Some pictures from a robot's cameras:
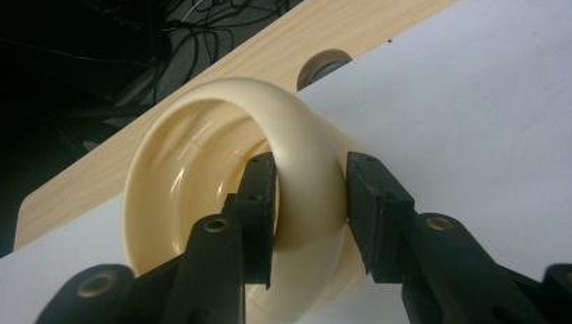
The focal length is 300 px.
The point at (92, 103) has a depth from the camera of 139 centimetres.
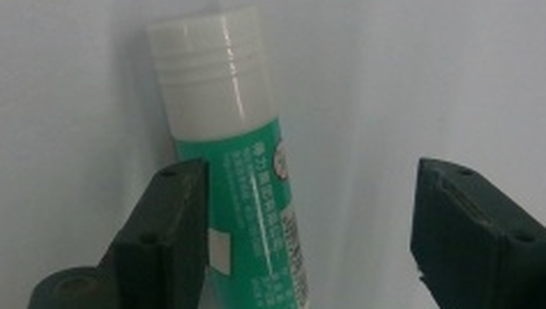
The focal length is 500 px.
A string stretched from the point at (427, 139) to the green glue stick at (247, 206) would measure 8 centimetres.
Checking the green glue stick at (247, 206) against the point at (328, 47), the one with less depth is the green glue stick at (247, 206).
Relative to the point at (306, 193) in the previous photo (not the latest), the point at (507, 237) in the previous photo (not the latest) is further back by 5 centimetres.
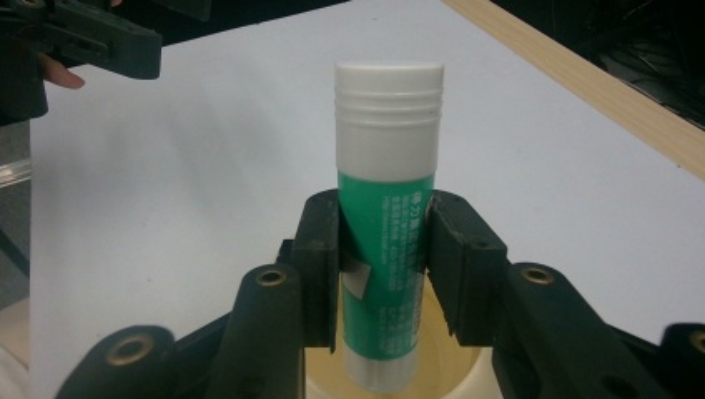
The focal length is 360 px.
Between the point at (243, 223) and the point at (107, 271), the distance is 10 centimetres.
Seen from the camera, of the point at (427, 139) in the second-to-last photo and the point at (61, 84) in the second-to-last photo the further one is the point at (427, 139) in the second-to-last photo.
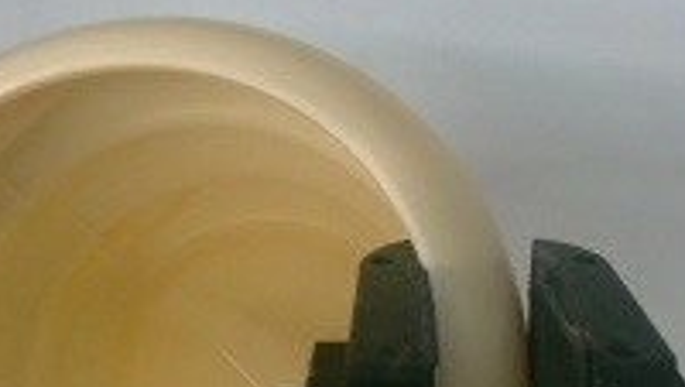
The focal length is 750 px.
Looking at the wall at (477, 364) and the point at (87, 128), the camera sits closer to the wall at (477, 364).
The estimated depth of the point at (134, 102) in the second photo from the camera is 12 centimetres.
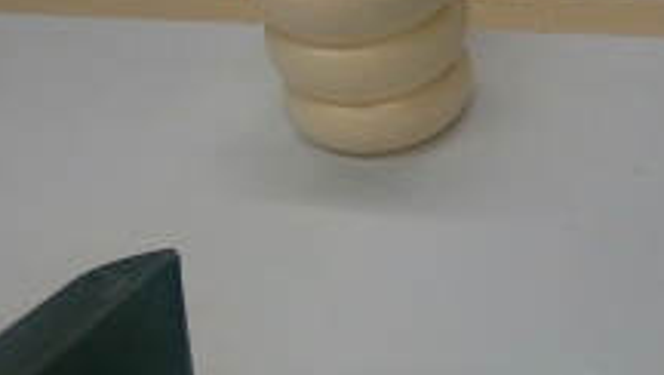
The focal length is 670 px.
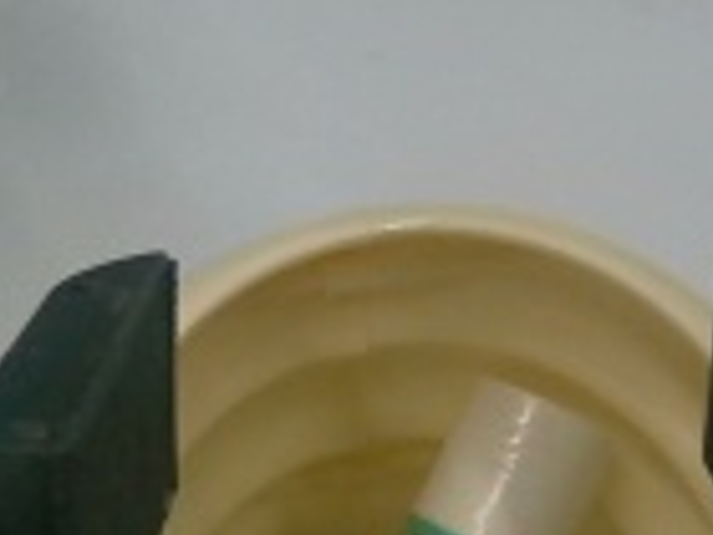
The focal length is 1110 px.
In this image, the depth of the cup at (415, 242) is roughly 16 centimetres.
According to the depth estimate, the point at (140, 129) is 30 centimetres from the camera.
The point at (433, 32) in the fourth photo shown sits 25 centimetres from the camera.
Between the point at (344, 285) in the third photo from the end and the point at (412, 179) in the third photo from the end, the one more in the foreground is the point at (412, 179) in the third photo from the end.
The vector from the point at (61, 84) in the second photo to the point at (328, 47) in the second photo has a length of 7 centimetres.
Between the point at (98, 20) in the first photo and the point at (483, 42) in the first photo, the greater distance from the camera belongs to the point at (98, 20) in the first photo.
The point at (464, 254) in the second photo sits 8 centimetres from the camera.
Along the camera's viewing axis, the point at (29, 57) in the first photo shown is 109 centimetres out.
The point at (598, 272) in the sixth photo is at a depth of 15 centimetres.
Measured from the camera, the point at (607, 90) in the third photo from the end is 21 centimetres away.
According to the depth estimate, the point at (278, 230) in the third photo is 27 centimetres from the camera.
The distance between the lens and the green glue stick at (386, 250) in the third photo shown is 9 centimetres.
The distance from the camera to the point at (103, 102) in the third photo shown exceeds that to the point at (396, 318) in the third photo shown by 27 centimetres.
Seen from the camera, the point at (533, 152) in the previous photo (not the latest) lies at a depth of 33 centimetres.
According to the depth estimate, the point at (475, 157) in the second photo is 18 centimetres from the camera.
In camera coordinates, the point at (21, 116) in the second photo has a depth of 12 centimetres.
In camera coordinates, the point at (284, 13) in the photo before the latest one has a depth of 30 centimetres.
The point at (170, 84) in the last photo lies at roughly 31 centimetres from the camera.
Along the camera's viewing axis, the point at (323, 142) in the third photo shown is 33 centimetres out.
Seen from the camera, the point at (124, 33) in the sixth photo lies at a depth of 33 centimetres.
